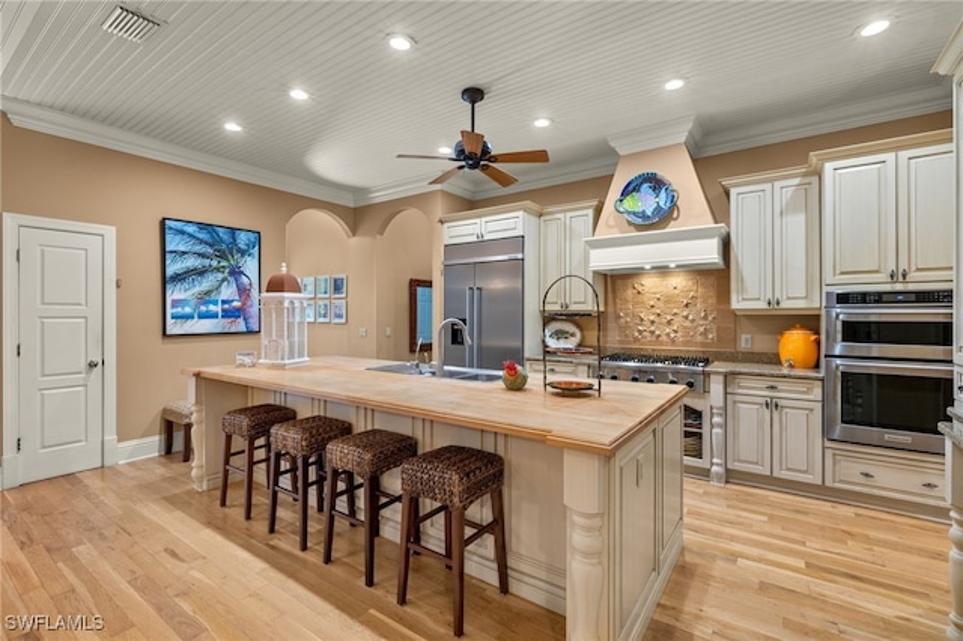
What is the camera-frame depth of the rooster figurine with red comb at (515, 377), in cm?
244.1
